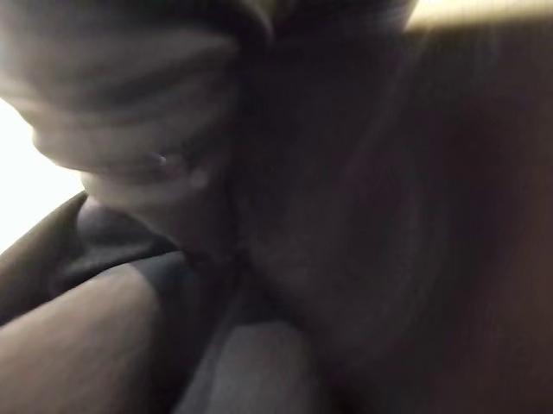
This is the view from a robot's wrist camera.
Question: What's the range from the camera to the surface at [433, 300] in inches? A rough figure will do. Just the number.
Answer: 3

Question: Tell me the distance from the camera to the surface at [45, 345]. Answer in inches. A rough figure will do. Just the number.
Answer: 3

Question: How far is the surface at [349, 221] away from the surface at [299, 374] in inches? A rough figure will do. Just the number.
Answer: 2

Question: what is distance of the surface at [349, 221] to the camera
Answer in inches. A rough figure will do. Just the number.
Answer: 4

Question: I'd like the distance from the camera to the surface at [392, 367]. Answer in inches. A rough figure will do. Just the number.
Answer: 3

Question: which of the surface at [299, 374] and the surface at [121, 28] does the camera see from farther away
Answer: surface at [299, 374]

